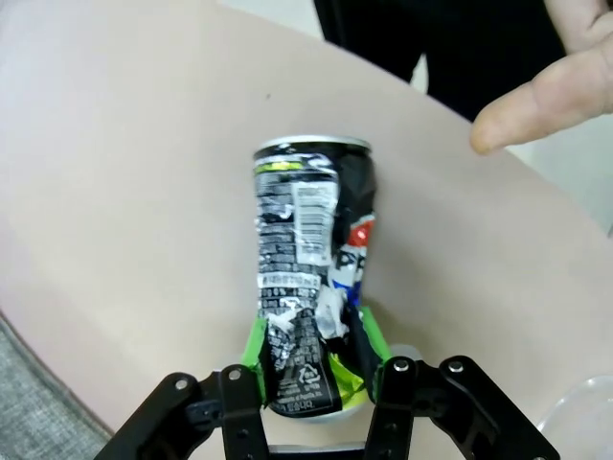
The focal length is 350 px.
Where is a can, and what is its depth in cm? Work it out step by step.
Location: (316, 186)
Edge pixels: (258, 278), (361, 275)
Span in pixels = sqrt((361 - 258)^2 + (278 - 275)^2) = 103 px
Actual span ≈ 4.3 cm
Distance from the camera = focal length * actual span / span in pixels = 350 * 4.3 / 103 = 14.6 cm
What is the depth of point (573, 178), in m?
0.928
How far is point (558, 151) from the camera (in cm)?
92.8
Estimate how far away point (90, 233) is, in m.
0.194
